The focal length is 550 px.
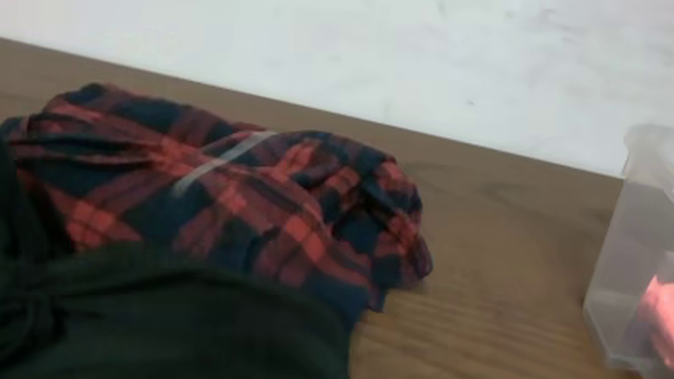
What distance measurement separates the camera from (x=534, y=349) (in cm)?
33.4

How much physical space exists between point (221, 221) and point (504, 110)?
0.374m

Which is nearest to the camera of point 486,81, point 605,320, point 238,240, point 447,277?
point 238,240

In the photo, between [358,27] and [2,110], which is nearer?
[2,110]

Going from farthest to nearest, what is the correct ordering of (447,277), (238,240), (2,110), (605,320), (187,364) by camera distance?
(2,110), (447,277), (605,320), (238,240), (187,364)

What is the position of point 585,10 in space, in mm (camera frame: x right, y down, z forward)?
(240, -173, 514)

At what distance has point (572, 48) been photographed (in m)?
0.533

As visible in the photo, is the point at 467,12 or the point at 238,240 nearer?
the point at 238,240

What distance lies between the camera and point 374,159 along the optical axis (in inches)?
15.47

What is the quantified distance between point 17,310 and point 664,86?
57.2cm

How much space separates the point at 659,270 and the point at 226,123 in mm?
323

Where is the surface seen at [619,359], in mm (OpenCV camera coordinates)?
(180, 109, 326)

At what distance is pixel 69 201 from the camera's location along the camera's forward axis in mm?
355

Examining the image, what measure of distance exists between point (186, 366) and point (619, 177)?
1.742 ft

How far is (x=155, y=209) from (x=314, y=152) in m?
0.107

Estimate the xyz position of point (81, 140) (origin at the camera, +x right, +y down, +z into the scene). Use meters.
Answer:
(-0.165, -0.031, 0.379)

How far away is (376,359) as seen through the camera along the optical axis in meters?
0.312

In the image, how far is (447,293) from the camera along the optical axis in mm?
372

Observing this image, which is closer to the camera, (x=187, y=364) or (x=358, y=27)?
(x=187, y=364)

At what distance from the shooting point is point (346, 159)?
0.379m

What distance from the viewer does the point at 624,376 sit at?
322 mm

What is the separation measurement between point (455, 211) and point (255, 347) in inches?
10.64

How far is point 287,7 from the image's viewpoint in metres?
0.576
